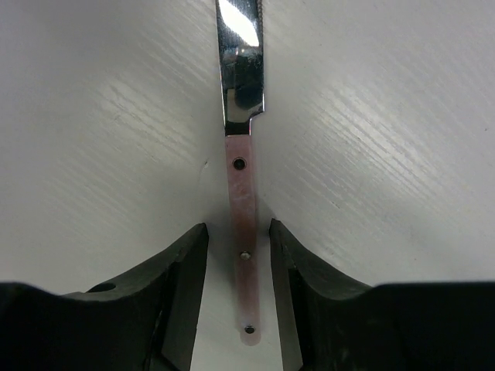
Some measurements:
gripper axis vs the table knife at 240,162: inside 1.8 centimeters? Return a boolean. false
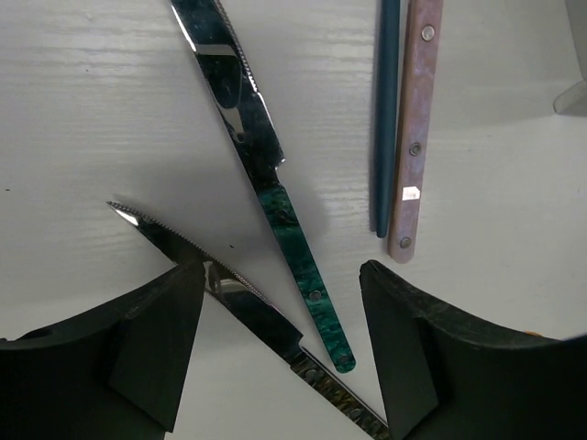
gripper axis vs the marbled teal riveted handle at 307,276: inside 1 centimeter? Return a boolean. false
